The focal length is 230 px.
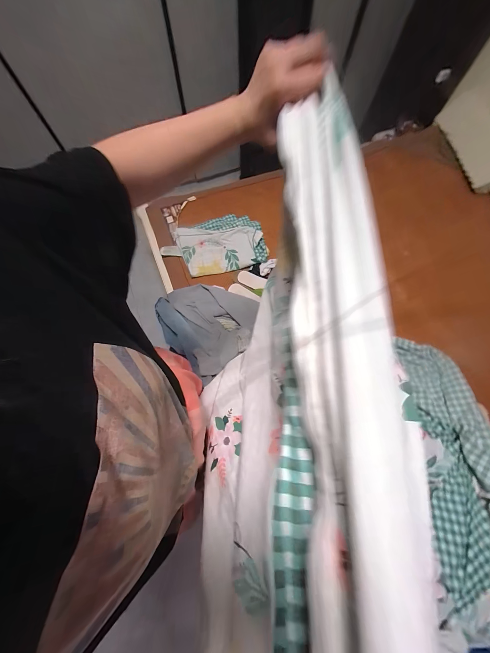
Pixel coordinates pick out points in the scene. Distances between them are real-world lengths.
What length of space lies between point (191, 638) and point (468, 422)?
1.44 metres

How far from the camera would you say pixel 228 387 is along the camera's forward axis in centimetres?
67.5

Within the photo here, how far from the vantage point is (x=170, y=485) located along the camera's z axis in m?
0.30

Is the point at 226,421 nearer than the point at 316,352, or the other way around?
the point at 316,352

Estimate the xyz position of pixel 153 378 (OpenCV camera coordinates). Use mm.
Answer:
(-112, 63, 283)

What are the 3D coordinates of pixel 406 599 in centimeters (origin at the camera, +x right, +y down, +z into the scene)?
(8.6, 14.5, 12.3)

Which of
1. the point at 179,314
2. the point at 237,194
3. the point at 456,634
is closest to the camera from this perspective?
the point at 456,634

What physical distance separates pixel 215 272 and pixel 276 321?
673 millimetres

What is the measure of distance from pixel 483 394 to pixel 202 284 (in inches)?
46.41

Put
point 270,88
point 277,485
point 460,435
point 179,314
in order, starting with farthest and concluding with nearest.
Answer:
point 179,314, point 460,435, point 270,88, point 277,485

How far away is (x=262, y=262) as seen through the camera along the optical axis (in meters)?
1.01

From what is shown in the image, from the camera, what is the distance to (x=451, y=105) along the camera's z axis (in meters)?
1.20

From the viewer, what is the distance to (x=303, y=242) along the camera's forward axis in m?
0.22

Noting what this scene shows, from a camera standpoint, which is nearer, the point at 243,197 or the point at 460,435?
the point at 460,435

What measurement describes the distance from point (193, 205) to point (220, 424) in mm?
1028

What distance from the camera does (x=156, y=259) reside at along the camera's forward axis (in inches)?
42.43

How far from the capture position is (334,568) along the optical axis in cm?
14.4

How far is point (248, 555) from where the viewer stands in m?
0.29

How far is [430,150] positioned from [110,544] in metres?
1.92

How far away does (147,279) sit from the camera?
1137mm

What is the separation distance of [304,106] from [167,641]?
1.85 metres

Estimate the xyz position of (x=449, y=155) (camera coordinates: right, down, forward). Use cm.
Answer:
(107.5, -89.8, 121.6)

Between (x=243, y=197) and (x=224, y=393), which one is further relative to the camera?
(x=243, y=197)
